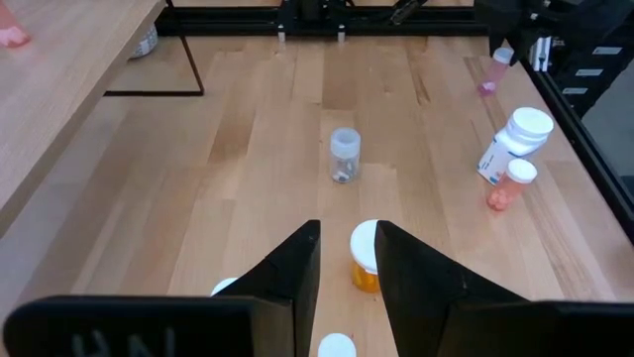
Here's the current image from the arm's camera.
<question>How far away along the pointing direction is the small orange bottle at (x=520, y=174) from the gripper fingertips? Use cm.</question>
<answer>I'd say 20.0 cm.</answer>
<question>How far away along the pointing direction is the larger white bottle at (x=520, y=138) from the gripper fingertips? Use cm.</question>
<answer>I'd say 22.6 cm.</answer>
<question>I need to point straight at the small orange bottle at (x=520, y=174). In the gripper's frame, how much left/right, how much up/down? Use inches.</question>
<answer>The gripper should go 7.3 in right and 1.7 in down.</answer>
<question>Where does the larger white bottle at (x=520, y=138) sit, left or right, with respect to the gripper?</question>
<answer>Confirmed: right.</answer>
